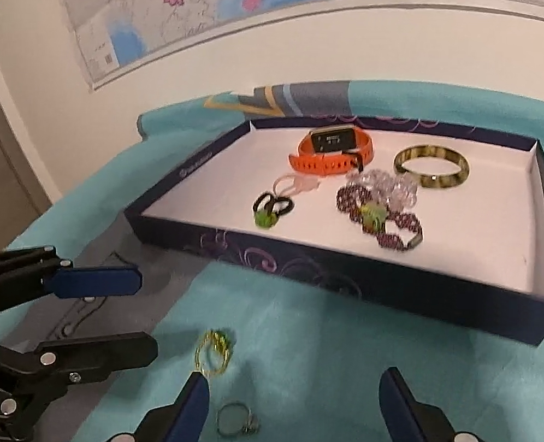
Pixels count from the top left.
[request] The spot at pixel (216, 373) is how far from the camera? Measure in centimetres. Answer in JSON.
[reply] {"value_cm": 15.1}
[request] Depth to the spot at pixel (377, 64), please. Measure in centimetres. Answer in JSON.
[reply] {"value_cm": 35.5}
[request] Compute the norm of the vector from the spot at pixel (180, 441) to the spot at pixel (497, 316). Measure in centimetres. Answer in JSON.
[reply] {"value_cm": 13.3}
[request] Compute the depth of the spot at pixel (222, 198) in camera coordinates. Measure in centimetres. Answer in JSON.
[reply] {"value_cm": 29.2}
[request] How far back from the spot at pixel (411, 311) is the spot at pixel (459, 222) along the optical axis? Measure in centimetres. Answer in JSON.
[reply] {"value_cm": 4.6}
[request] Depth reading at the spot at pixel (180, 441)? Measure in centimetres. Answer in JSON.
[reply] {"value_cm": 7.5}
